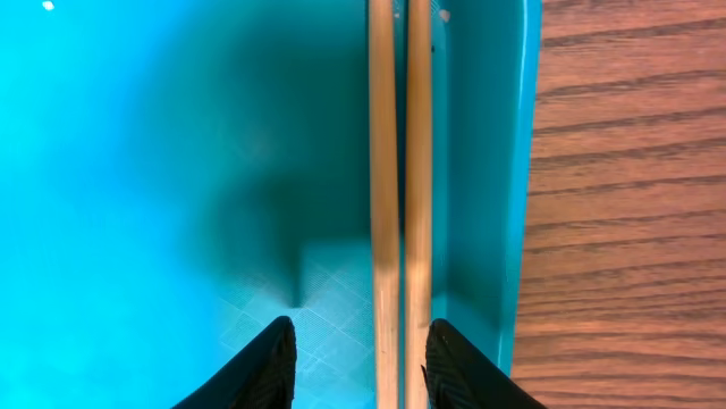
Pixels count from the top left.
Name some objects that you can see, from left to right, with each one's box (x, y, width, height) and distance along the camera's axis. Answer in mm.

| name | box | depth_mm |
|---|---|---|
| blue plastic tray | [0, 0, 540, 409] | 94 |
| wooden stick | [369, 0, 31, 409] | 82 |
| wooden stick | [404, 0, 28, 409] | 86 |

